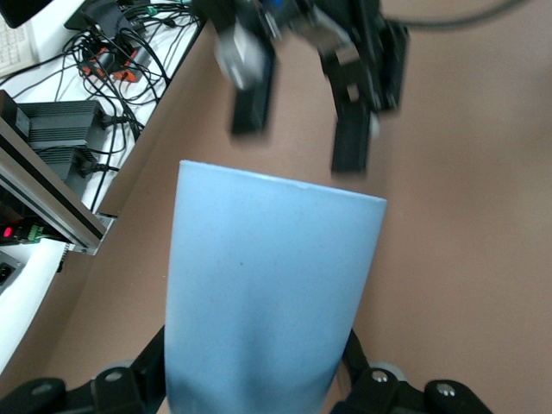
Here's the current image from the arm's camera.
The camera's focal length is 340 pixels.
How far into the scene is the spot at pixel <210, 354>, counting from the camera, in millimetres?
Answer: Around 104 millimetres.
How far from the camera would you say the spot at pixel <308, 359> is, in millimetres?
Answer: Around 107 millimetres.
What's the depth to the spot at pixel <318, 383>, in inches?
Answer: Around 5 inches.
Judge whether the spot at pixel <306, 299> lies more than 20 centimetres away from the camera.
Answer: No.
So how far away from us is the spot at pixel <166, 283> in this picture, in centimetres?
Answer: Around 50 centimetres.
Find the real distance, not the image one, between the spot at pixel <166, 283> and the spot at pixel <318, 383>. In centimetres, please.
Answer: Around 43 centimetres.
